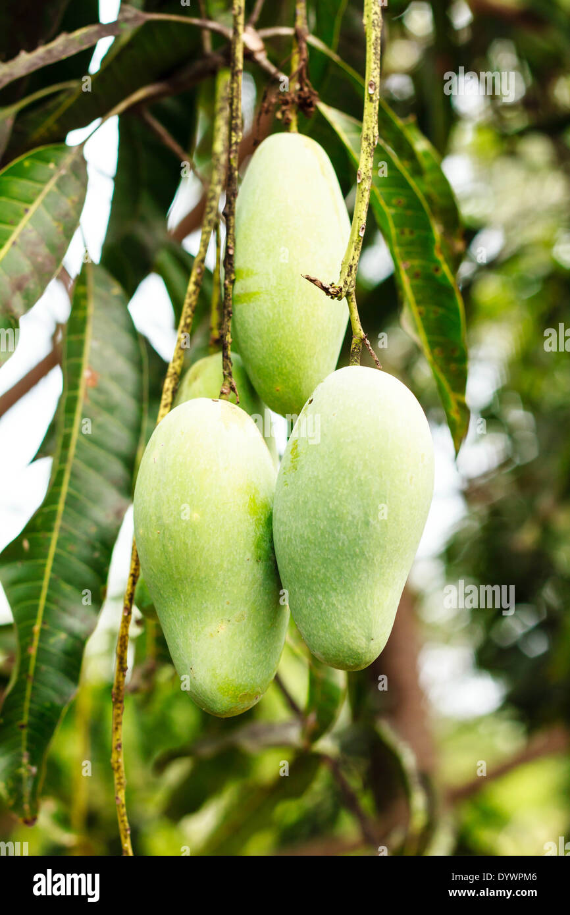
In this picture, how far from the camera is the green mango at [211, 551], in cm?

47.0 centimeters

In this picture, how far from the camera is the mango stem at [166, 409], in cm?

51.1 centimeters

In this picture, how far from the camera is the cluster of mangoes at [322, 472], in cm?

45.9 centimeters

